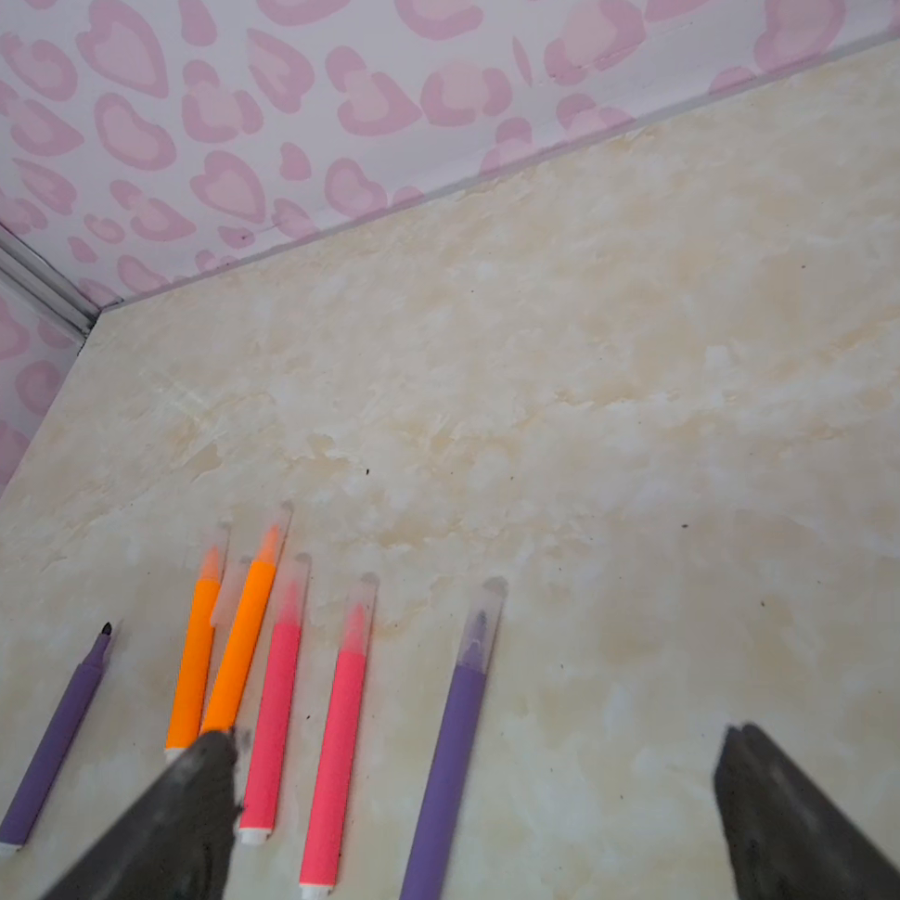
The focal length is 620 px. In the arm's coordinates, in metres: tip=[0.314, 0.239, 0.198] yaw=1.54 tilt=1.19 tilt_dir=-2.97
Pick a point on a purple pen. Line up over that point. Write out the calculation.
Purple pen: at (60, 733)
Spot straight below the gripper: (695, 864)
Error right in the image ≈ -0.363 m
Error up in the image ≈ 0.076 m
Image right, in the arm's axes = (cos(yaw), sin(yaw)) = (cos(1.54), sin(1.54)) = (0.031, 1.000)
Image up, in the arm's axes = (-sin(yaw), cos(yaw)) = (-1.000, 0.031)
Move = error right × image right + error up × image up = -0.363 × (0.031, 1.000) + 0.076 × (-1.000, 0.031) = (-0.087, -0.361) m
Target = tip + move = (0.314, 0.239) + (-0.087, -0.361) = (0.227, -0.122) m
Length of the move = √((-0.087)² + (-0.361)²) = 0.371 m
Lined up already (within 0.02 m)? 0.371 ≥ 0.02, so no
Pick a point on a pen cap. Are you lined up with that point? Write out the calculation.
Pen cap: at (487, 601)
Spot straight below the gripper: (695, 864)
Error right in the image ≈ -0.076 m
Error up in the image ≈ 0.106 m
Image right, in the arm's axes = (cos(yaw), sin(yaw)) = (cos(1.54), sin(1.54)) = (0.031, 1.000)
Image up, in the arm's axes = (-sin(yaw), cos(yaw)) = (-1.000, 0.031)
Move = error right × image right + error up × image up = -0.076 × (0.031, 1.000) + 0.106 × (-1.000, 0.031) = (-0.108, -0.073) m
Target = tip + move = (0.314, 0.239) + (-0.108, -0.073) = (0.206, 0.166) m
Length of the move = √((-0.108)² + (-0.073)²) = 0.130 m
Lined up (within 0.02 m)? 0.130 ≥ 0.02, so no
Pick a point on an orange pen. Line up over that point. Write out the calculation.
Orange pen: at (246, 632)
Spot straight below the gripper: (695, 864)
Error right in the image ≈ -0.229 m
Error up in the image ≈ 0.113 m
Image right, in the arm's axes = (cos(yaw), sin(yaw)) = (cos(1.54), sin(1.54)) = (0.031, 1.000)
Image up, in the arm's axes = (-sin(yaw), cos(yaw)) = (-1.000, 0.031)
Move = error right × image right + error up × image up = -0.229 × (0.031, 1.000) + 0.113 × (-1.000, 0.031) = (-0.120, -0.225) m
Target = tip + move = (0.314, 0.239) + (-0.120, -0.225) = (0.194, 0.014) m
Length of the move = √((-0.120)² + (-0.225)²) = 0.255 m
Lined up already (within 0.02 m)? 0.255 ≥ 0.02, so no
